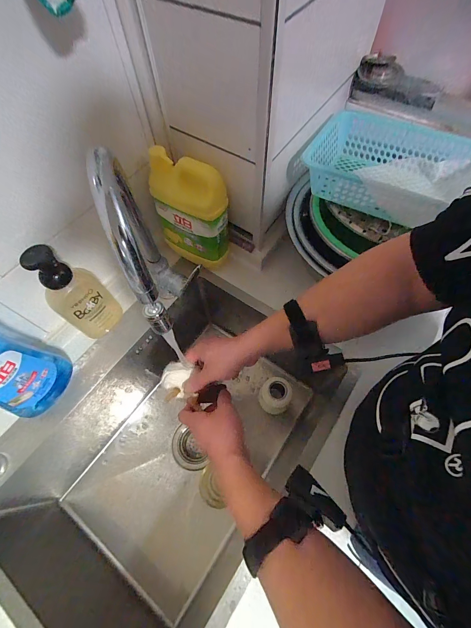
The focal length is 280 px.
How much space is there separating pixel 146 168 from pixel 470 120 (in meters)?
0.608

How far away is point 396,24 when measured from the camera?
1.717ft

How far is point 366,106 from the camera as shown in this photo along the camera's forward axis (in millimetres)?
560

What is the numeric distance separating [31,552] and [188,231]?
0.625 metres

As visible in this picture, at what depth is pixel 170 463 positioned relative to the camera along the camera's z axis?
62.3cm

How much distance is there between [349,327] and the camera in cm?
35.2

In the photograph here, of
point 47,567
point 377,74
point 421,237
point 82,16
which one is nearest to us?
point 421,237

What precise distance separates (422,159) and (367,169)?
3.68 inches

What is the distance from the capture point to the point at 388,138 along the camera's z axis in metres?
0.536

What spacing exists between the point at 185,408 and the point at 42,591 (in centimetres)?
34.3

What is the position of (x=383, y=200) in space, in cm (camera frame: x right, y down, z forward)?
(23.1, -17.8, 43.4)

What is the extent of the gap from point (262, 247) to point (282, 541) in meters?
0.493

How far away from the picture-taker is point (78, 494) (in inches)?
23.77

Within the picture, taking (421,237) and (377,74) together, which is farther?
(377,74)

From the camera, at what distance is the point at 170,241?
23.64 inches

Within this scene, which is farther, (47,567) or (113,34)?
(47,567)

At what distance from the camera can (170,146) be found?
50.1cm

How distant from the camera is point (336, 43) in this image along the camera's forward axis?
21.50 inches

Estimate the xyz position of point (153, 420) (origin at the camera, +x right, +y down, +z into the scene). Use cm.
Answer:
(-19.9, 25.7, 67.1)

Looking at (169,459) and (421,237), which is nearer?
(421,237)

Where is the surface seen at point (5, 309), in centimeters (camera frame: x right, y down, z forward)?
(-35.8, -0.8, 43.4)

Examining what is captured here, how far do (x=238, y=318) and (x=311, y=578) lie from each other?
469 mm

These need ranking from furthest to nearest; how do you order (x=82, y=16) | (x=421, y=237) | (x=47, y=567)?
(x=47, y=567) > (x=82, y=16) > (x=421, y=237)
